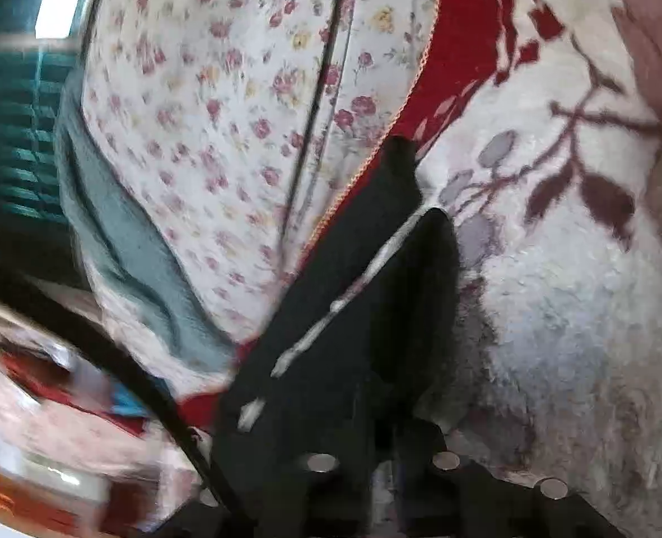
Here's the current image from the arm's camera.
The camera sees the surface at (149, 205) at a depth of 55.9 cm.
The surface at (107, 162) sits 52.2 cm from the camera.
Measured from the camera, the surface at (502, 250) is 12.3 cm away.
